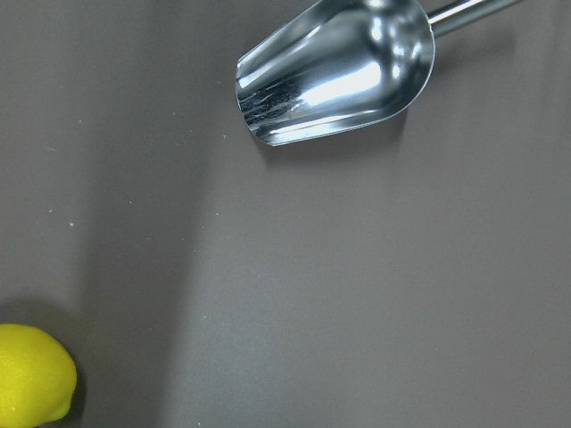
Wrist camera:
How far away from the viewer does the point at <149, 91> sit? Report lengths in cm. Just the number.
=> 33
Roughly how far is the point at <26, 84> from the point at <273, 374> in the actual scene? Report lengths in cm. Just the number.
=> 31
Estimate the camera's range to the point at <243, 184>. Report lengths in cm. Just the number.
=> 34
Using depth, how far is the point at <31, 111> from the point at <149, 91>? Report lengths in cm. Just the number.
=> 10
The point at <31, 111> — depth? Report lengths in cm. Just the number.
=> 33
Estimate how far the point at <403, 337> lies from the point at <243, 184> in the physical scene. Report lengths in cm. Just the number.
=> 19
